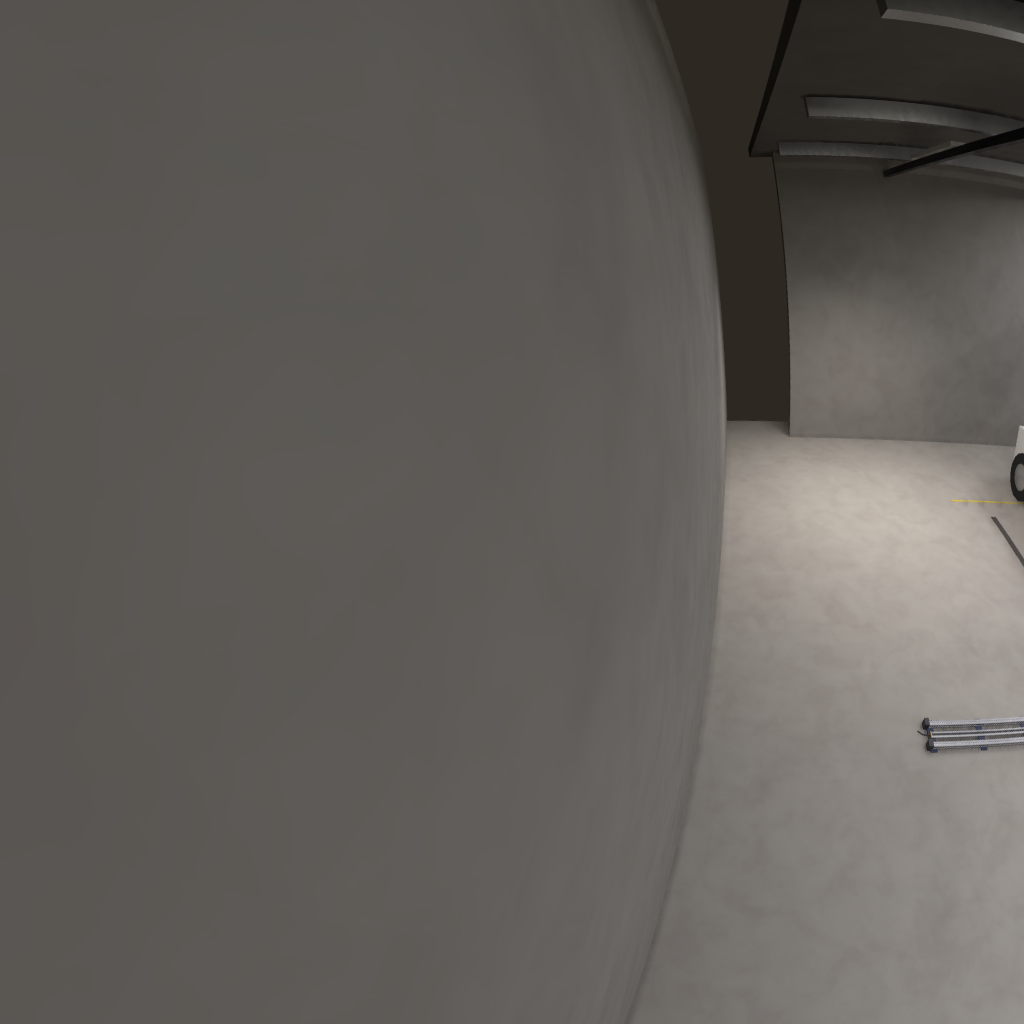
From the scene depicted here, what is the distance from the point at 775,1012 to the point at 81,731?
3249mm

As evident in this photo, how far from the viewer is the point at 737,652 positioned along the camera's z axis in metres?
4.022

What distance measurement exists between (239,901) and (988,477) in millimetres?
8627

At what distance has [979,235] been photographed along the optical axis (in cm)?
476.5

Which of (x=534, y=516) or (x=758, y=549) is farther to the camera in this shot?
(x=758, y=549)

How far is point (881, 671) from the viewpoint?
3388 mm

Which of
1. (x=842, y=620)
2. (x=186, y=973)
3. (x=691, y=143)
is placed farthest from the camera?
(x=842, y=620)

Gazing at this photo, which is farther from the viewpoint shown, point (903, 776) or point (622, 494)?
point (903, 776)

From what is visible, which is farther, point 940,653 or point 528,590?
point 940,653

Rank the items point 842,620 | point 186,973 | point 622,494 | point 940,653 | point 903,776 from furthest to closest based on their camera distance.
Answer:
point 842,620
point 940,653
point 903,776
point 622,494
point 186,973

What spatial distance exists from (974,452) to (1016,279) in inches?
112.33

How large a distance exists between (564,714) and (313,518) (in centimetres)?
28.3

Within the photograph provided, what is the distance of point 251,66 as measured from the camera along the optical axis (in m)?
0.097

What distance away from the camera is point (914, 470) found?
19.472 ft

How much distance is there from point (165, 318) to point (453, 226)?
0.478 ft

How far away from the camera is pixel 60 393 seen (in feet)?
0.240

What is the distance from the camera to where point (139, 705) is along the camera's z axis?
90mm

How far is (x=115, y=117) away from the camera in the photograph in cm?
6.9

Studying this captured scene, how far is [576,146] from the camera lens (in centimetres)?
37.1

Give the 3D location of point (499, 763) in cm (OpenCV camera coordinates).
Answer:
(-0.7, 13.6, 26.4)

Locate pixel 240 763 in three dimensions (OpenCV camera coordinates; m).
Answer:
(-0.071, 0.066, 0.114)

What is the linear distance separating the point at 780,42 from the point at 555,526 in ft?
12.937

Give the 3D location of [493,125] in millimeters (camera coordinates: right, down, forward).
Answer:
(-10, -209, 233)
